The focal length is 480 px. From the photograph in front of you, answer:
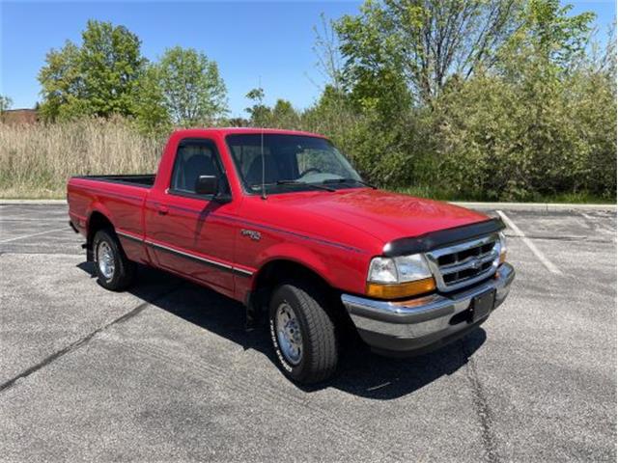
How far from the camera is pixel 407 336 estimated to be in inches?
118

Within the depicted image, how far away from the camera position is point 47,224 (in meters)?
11.0

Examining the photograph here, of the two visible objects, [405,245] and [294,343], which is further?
[294,343]

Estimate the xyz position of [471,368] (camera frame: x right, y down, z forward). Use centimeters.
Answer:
(130, 110, 379)

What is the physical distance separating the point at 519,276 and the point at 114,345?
516 cm

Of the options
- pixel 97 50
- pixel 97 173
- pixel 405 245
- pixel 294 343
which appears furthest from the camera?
pixel 97 50

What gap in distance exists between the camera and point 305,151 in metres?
4.71

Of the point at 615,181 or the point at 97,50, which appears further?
the point at 97,50

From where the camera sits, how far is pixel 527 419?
310 centimetres

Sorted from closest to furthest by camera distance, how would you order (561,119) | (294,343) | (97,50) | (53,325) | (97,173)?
(294,343), (53,325), (561,119), (97,173), (97,50)

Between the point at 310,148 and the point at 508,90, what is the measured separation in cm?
1026

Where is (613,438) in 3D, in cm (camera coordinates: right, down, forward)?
(185, 126, 290)

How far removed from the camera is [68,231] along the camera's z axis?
33.2ft

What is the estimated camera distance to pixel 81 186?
20.2 ft

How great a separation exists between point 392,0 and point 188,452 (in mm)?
19670

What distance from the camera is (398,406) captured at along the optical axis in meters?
3.27

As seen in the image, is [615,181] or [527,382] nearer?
[527,382]

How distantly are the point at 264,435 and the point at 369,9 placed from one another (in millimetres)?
19037

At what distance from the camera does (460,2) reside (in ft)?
60.3

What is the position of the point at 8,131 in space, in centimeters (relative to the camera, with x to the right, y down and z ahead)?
(-1156, -384, 1830)

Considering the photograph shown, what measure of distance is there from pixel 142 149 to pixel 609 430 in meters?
17.3

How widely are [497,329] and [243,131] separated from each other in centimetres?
308

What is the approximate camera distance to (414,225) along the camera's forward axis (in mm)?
3242
